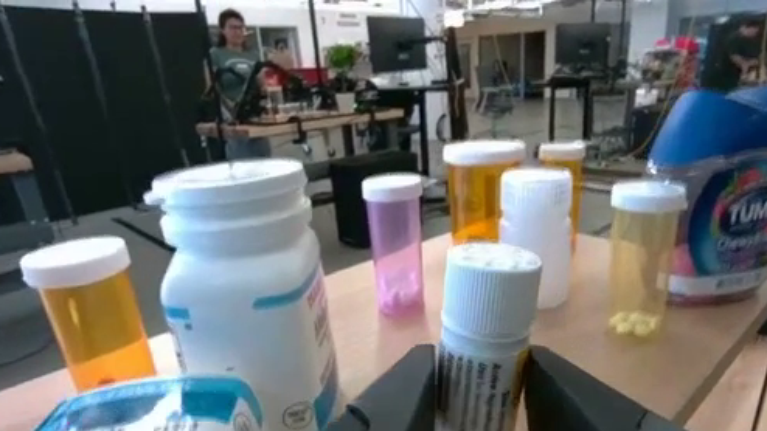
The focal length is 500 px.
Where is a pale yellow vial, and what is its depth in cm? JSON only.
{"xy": [642, 256], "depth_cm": 19.5}
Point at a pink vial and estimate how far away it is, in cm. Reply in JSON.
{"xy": [395, 239], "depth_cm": 22.6}
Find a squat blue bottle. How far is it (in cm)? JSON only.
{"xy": [727, 193], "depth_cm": 20.8}
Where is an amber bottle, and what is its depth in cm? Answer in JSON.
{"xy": [87, 307], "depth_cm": 14.6}
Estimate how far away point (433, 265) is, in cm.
29.4
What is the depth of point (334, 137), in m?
3.675
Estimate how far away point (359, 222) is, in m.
3.136
